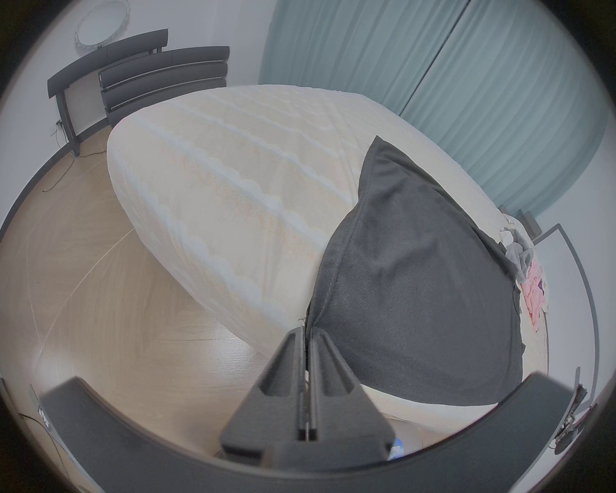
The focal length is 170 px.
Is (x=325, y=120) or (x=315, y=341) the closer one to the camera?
(x=315, y=341)

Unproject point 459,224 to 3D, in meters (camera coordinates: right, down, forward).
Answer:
(0.318, -0.045, 0.270)

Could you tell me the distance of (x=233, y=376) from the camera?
37.1cm

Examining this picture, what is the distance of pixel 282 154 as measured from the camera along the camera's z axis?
0.19 metres

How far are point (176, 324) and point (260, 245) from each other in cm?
48.9

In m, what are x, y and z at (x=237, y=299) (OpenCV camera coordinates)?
(-0.057, 0.044, 0.126)

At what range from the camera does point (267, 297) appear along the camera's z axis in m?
0.12

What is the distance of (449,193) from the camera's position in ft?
1.15

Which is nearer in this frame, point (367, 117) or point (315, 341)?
point (315, 341)

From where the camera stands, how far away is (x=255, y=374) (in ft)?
1.28

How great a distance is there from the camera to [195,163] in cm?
15.0

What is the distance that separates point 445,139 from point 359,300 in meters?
1.72

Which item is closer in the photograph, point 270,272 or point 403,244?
point 270,272

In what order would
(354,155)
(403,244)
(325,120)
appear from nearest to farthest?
(403,244) < (354,155) < (325,120)

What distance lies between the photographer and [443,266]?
185mm

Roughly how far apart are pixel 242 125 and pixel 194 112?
108mm

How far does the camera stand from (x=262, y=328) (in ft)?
0.43

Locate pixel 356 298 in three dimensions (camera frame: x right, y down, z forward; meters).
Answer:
(0.037, 0.040, 0.121)

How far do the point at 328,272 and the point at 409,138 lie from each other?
2.310ft

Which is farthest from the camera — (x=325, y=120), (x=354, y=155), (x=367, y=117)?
(x=367, y=117)

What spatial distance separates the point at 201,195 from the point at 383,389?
236mm

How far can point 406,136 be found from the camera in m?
0.52

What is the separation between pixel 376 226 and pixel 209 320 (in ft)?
1.64
